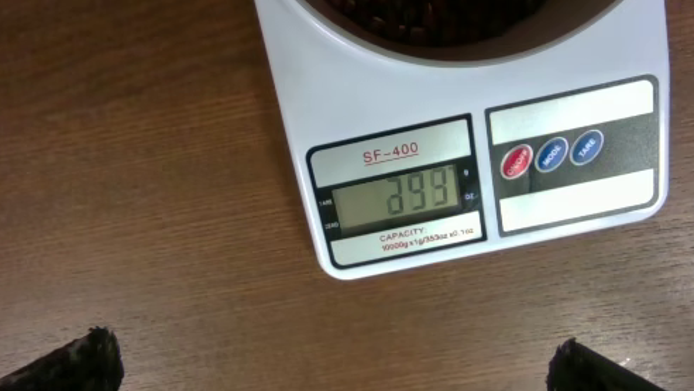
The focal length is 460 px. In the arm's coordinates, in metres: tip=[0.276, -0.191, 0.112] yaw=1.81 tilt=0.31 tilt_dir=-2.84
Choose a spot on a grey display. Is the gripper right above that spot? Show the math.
Grey display: pixel (402, 194)
Spot straight below the gripper: (346, 243)
Gap right in the image ≈ 0.023 m
Gap up in the image ≈ 0.022 m
Image right, in the arm's axes = (cos(yaw), sin(yaw)) = (cos(1.81), sin(1.81)) = (-0.237, 0.972)
Image up, in the arm's axes = (-sin(yaw), cos(yaw)) = (-0.972, -0.237)
Move = gap right · image right + gap up · image up = 0.023 · (-0.237, 0.972) + 0.022 · (-0.972, -0.237) = (-0.027, 0.017) m
New position = tip + move = (0.276, -0.191) + (-0.027, 0.017) = (0.249, -0.174) m
Distance to move = √((-0.027)² + 0.017²) = 0.032 m
Lined up (within 0.02 m)? 0.032 ≥ 0.02, so no
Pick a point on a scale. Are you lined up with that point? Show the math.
Scale: pixel (287, 102)
Spot straight below the gripper: (346, 243)
Gap right in the image ≈ -0.025 m
Gap up in the image ≈ 0.060 m
Image right, in the arm's axes = (cos(yaw), sin(yaw)) = (cos(1.81), sin(1.81)) = (-0.237, 0.972)
Image up, in the arm's axes = (-sin(yaw), cos(yaw)) = (-0.972, -0.237)
Move = gap right · image right + gap up · image up = -0.025 · (-0.237, 0.972) + 0.060 · (-0.972, -0.237) = (-0.052, -0.039) m
New position = tip + move = (0.276, -0.191) + (-0.052, -0.039) = (0.224, -0.230) m
Distance to move = √((-0.052)² + (-0.039)²) = 0.065 m
Lined up (within 0.02 m)? 0.065 ≥ 0.02, so no
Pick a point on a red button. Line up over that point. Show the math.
Red button: pixel (516, 163)
Spot straight below the gripper: (346, 243)
Gap right in the image ≈ 0.069 m
Gap up in the image ≈ 0.036 m
Image right, in the arm's axes = (cos(yaw), sin(yaw)) = (cos(1.81), sin(1.81)) = (-0.237, 0.972)
Image up, in the arm's axes = (-sin(yaw), cos(yaw)) = (-0.972, -0.237)
Move = gap right · image right + gap up · image up = 0.069 · (-0.237, 0.972) + 0.036 · (-0.972, -0.237) = (-0.051, 0.059) m
New position = tip + move = (0.276, -0.191) + (-0.051, 0.059) = (0.225, -0.132) m
Distance to move = √((-0.051)² + 0.059²) = 0.078 m
Lined up to begin with (within 0.02 m)? 0.078 ≥ 0.02, so no
